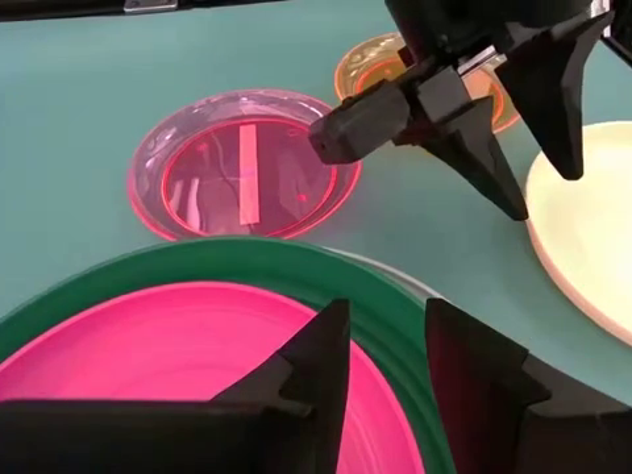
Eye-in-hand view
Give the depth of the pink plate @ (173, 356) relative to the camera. 19 cm
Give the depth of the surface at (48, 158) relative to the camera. 32 cm
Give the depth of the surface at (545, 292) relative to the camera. 23 cm
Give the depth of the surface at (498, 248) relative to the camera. 25 cm
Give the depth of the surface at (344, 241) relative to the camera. 26 cm
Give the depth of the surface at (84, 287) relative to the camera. 20 cm
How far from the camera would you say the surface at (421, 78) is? 18 cm
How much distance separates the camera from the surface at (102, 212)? 28 cm
